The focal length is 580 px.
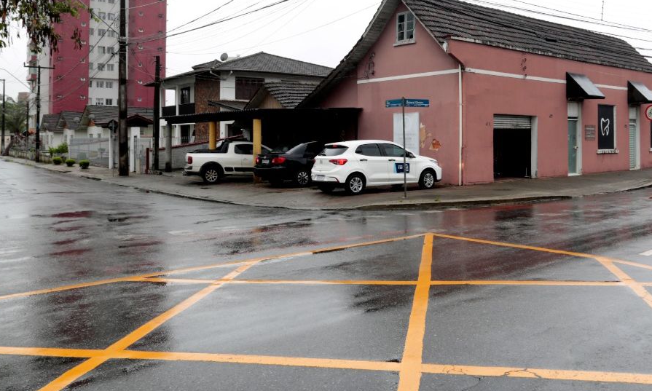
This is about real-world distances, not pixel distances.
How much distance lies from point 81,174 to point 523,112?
24803 mm

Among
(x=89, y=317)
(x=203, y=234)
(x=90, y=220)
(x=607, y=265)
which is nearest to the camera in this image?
(x=89, y=317)

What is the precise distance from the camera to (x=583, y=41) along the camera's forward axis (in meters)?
25.9

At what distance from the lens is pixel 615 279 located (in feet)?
21.3

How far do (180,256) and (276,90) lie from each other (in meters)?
18.0

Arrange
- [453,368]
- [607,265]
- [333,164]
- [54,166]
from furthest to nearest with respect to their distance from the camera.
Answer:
[54,166], [333,164], [607,265], [453,368]

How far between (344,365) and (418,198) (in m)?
12.0

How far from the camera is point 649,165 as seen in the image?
2700 cm

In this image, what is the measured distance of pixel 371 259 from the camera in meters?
8.24

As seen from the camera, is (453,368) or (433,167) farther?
(433,167)

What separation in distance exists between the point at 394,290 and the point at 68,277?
423 centimetres

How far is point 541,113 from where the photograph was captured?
21.4m

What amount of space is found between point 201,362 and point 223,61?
1602 inches

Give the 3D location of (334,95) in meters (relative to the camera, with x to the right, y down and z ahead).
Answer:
(0.43, -4.33, 24.59)

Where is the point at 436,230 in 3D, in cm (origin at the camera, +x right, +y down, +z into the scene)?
(211, 64, 1081)

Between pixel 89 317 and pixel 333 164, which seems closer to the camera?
pixel 89 317

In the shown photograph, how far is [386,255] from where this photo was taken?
336 inches

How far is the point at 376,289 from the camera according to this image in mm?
6506

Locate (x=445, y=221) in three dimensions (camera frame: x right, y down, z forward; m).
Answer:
(2.54, 0.54, 12.05)

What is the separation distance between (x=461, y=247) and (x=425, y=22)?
39.1ft

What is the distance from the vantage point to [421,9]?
19.3 meters

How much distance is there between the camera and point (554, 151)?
22048mm

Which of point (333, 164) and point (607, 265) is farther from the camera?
point (333, 164)
